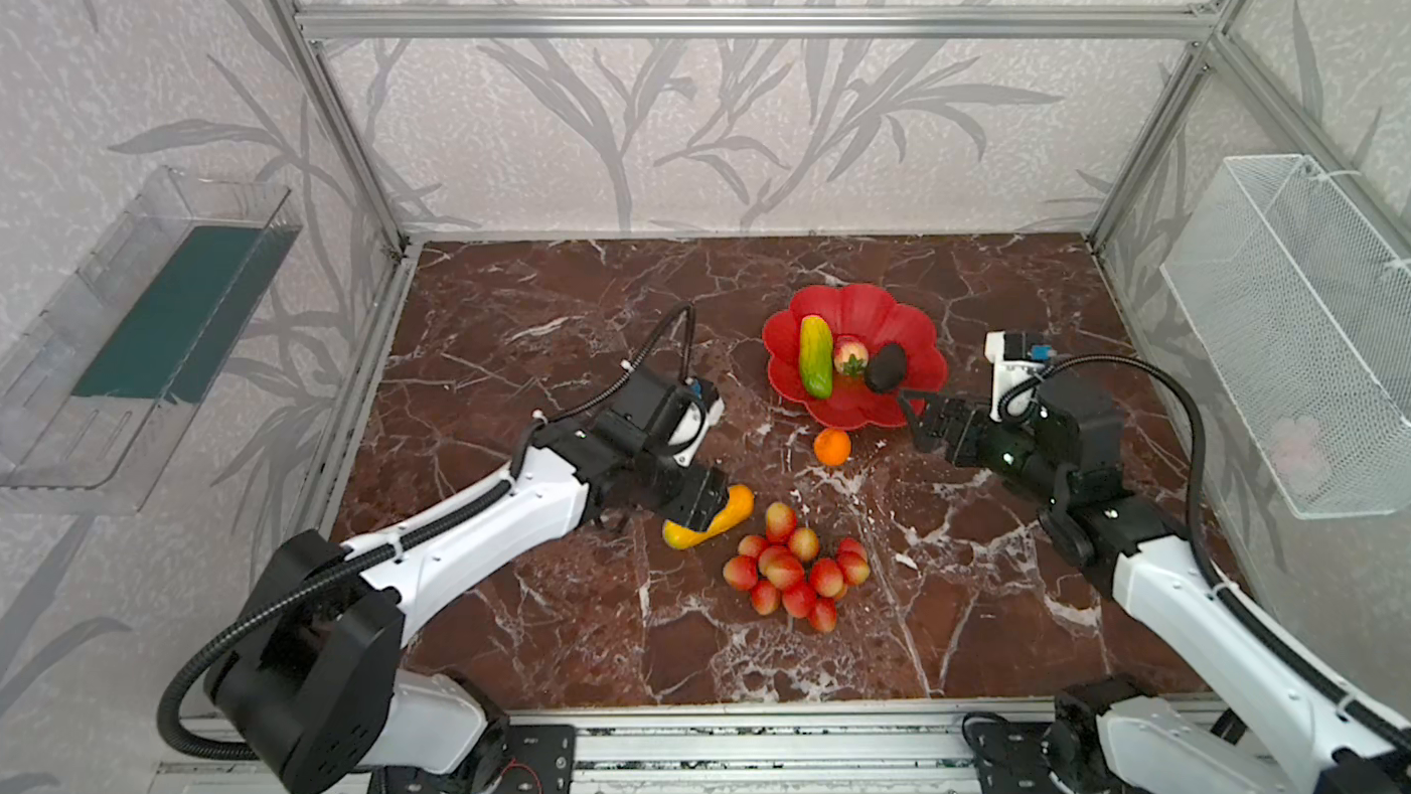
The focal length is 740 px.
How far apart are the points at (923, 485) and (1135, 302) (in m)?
0.54
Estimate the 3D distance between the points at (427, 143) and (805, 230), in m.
0.63
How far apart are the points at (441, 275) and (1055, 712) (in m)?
1.01
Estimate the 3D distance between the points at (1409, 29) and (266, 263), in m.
1.16
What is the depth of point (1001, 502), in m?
0.95
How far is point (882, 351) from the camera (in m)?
1.06
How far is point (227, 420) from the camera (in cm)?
86.8
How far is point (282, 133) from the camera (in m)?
0.97
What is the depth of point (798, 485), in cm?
96.1
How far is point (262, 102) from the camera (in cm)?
92.5
